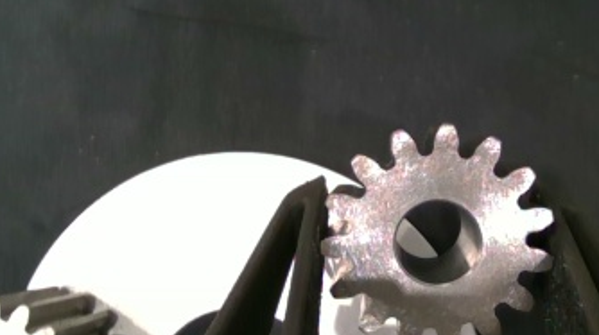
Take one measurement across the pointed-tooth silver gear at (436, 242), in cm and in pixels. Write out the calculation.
Physical size ≈ 3.6 cm
Edge pixels: (433, 326), (442, 125)
Size in pixels = sqrt((442 - 433)^2 + (326 - 125)^2) = 201 px
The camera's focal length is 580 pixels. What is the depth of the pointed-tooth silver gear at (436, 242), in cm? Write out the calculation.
Depth = focal length * physical size / size in pixels = 580 * 3.6 / 201 = 10.4 cm
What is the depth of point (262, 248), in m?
0.10
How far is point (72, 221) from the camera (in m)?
0.17
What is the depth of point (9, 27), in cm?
17.6
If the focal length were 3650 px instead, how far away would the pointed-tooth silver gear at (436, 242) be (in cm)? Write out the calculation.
Depth = focal length * physical size / size in pixels = 3650 * 3.6 / 201 = 65.4 cm
